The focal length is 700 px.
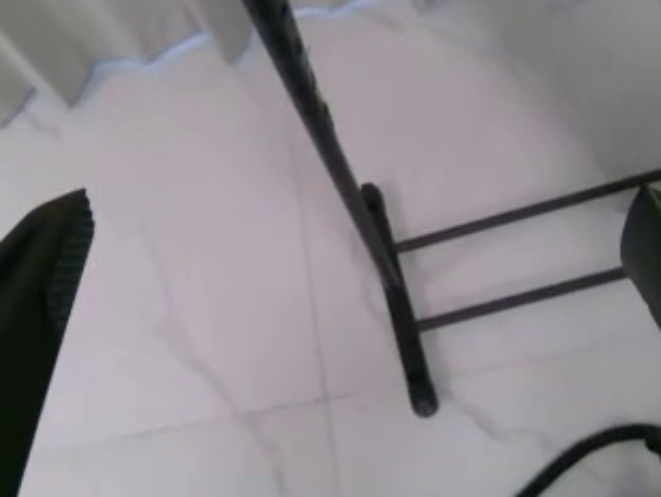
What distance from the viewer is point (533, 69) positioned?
1.300 m

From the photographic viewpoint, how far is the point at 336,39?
1.433m

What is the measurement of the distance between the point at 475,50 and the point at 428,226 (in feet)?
1.261

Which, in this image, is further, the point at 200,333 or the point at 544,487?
the point at 200,333

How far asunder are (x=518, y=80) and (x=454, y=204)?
28.1 centimetres

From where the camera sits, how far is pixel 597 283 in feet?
3.621

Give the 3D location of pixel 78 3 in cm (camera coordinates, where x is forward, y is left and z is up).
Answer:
(135.4, 50.4, 48.9)

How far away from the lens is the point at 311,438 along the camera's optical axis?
110.5 cm

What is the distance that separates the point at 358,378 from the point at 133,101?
0.789m

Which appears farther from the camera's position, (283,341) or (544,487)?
(283,341)

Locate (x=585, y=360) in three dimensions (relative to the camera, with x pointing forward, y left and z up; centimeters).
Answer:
(106.4, -38.3, -17.0)

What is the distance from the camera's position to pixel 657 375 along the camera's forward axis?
1.032m

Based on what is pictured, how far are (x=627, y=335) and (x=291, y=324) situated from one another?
0.529 metres

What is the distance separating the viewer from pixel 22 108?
60.78 inches

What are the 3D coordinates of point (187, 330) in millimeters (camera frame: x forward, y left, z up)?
(1232, 254, -148)

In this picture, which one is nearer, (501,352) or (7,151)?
(501,352)

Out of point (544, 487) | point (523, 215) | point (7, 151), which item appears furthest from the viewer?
point (7, 151)

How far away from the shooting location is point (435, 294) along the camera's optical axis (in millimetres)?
1159

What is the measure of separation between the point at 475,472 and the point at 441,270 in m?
0.324

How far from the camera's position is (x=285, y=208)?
1.294 metres

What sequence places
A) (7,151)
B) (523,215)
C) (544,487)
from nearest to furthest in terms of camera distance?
(544,487) < (523,215) < (7,151)

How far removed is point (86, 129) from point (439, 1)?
31.19 inches

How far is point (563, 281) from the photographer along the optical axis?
1.122 metres
